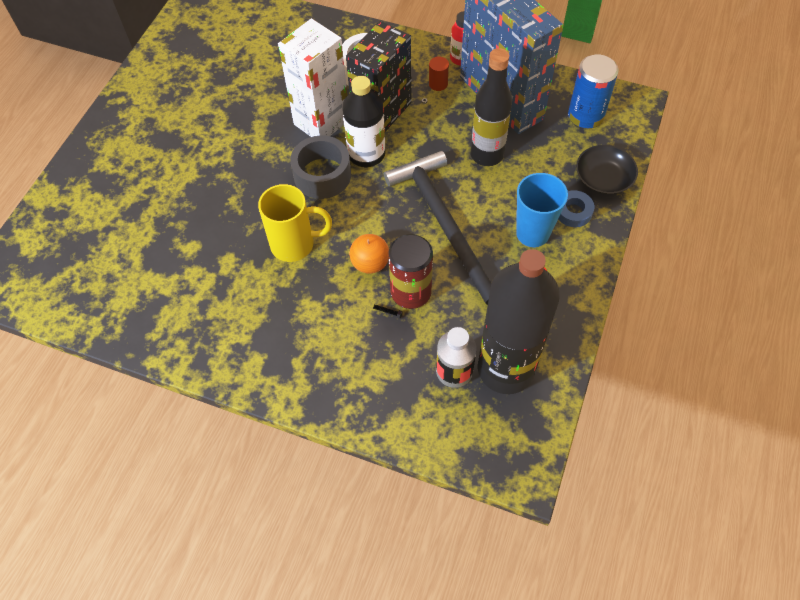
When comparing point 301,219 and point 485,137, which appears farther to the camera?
point 485,137

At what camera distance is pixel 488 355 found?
111.3 centimetres

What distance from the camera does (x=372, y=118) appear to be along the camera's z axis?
4.258 ft

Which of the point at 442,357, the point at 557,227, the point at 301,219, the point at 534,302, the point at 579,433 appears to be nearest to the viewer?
the point at 534,302

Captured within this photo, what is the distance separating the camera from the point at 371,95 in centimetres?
128.6

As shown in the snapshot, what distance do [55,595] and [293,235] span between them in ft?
3.965

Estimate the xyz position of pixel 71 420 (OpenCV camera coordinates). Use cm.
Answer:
(-86.8, 31.8, 208.7)

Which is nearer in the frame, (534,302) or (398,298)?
(534,302)

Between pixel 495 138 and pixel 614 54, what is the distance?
1.584 meters

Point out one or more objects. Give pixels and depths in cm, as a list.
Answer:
- can (410, 271): 115.7 cm
- cup (539, 199): 129.3 cm

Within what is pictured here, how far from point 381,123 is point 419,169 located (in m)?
0.103

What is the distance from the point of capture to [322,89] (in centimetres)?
133.1

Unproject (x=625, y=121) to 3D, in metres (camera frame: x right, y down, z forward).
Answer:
(0.412, -0.326, 1.443)

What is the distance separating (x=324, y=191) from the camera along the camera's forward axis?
135.2cm

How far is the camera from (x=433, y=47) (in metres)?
1.542

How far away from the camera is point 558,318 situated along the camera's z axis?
1.248 meters

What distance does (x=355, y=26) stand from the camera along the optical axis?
1574mm

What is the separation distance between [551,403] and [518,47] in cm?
57.6
